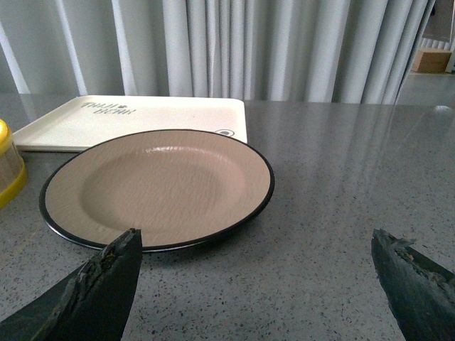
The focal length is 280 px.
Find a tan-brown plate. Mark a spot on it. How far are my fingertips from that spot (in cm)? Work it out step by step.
Where the fingertips would meet: at (250, 237), depth ≈ 10.0 cm
Tan-brown plate: at (182, 186), depth ≈ 32.1 cm
Ahead = object depth - fingertip depth = 32.1 - 10.0 = 22.1 cm
Right of the fingertips ≈ -5.9 cm
Down from the fingertips ≈ -0.8 cm
Distance = sqrt(ahead^2 + right^2 + down^2) = sqrt(22.1^2 + (-5.9)^2 + (-0.8)^2) = 22.9 cm
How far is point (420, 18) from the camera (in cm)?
58.7
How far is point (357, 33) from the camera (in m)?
0.633
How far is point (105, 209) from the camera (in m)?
0.273
